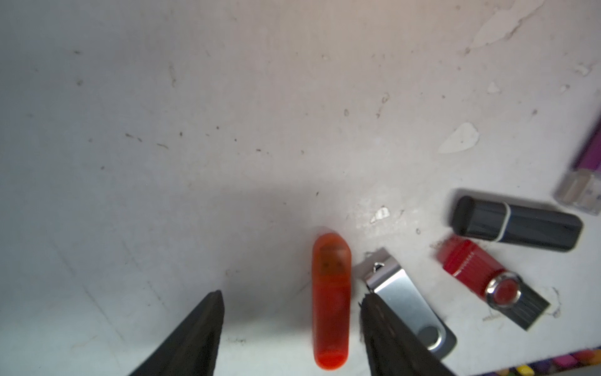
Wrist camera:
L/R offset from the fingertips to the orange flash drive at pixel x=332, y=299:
1.5cm right
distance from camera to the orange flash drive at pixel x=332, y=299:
9.1cm
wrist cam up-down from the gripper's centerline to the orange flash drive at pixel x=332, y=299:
0.6cm up
